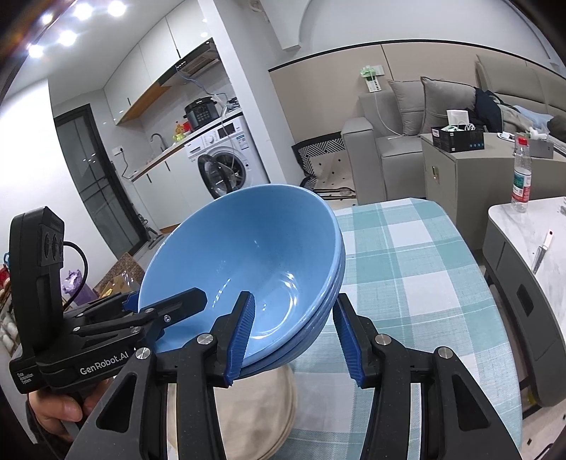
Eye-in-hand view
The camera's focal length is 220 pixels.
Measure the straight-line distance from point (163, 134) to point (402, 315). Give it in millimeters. About 3004 mm
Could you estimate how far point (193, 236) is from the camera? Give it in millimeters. About 200 mm
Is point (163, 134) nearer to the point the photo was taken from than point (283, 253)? No
